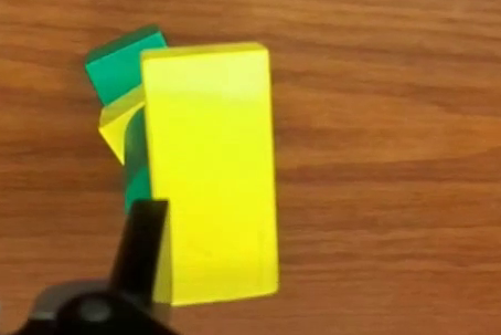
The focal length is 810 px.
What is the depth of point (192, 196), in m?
0.170
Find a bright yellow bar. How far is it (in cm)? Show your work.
Position in the image: (205, 81)
Edges: (204, 47), (219, 301)
Span in pixels = sqrt((219 - 204)^2 + (301 - 47)^2) = 254 px
True span ≈ 5.6 cm
Distance = focal length * true span / span in pixels = 810 * 5.6 / 254 = 17.9 cm
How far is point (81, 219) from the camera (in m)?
0.318
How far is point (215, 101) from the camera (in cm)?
16.6
